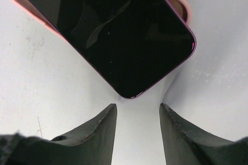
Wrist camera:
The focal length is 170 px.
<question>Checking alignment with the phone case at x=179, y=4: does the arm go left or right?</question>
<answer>For the phone case at x=179, y=4, it's right.</answer>
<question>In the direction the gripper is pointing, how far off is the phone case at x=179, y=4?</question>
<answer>Approximately 4.3 cm.</answer>
